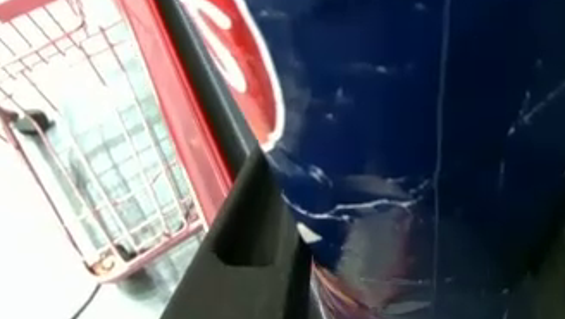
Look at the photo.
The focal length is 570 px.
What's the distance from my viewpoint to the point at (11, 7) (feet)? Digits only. 2.2
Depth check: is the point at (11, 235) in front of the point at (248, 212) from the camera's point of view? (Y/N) N
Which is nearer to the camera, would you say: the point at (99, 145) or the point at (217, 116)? point at (217, 116)
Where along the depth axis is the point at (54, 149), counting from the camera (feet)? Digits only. 4.7
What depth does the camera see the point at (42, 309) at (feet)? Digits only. 4.1
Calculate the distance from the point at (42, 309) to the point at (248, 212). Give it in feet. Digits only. 4.2
